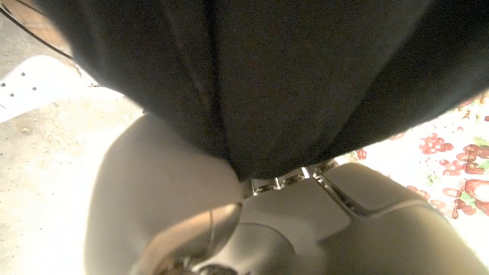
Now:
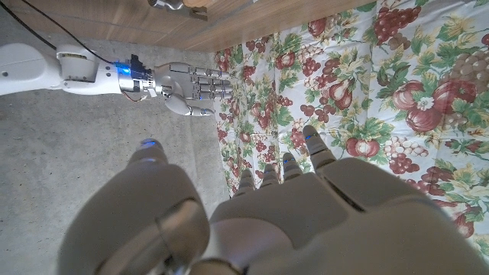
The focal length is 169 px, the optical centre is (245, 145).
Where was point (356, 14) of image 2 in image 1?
out of view
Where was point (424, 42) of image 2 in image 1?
out of view
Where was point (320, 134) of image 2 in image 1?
hidden
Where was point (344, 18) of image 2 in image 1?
out of view
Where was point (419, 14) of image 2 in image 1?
out of view
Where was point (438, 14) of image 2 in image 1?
out of view
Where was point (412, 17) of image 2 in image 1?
out of view
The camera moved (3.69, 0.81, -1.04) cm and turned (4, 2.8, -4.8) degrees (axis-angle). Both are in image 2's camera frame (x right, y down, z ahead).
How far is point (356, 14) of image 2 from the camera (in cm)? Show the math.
In image 1: out of view, so can't triangulate
Estimated depth ≈ 50.2 cm
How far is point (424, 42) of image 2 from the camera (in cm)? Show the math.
In image 1: out of view, so can't triangulate
Estimated depth ≈ 40.3 cm
